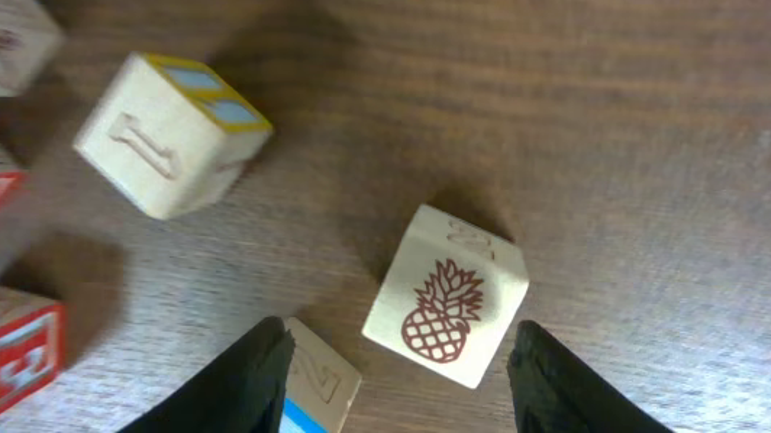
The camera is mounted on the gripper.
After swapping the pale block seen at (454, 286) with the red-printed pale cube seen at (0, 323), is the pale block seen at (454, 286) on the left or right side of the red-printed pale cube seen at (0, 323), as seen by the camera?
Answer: left
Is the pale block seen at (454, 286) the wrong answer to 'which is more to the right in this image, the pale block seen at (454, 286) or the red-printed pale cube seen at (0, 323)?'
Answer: no
